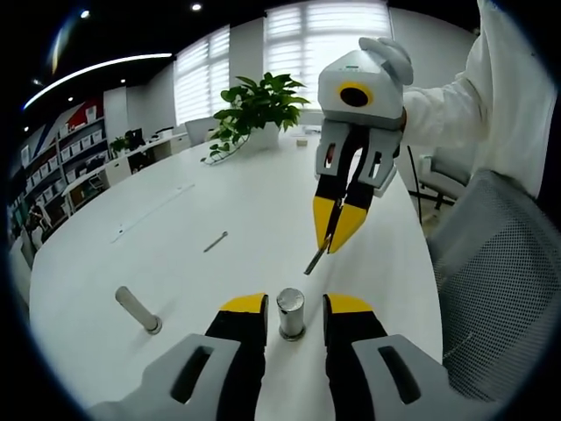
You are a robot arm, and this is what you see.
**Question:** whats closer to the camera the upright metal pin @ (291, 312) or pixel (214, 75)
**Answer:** The upright metal pin @ (291, 312).

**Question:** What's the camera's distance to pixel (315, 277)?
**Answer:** 216 mm.

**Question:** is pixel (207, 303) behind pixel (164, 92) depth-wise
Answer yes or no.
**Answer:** No.

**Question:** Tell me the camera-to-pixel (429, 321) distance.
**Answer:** 141 mm.

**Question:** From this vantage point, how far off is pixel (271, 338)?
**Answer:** 150 mm.

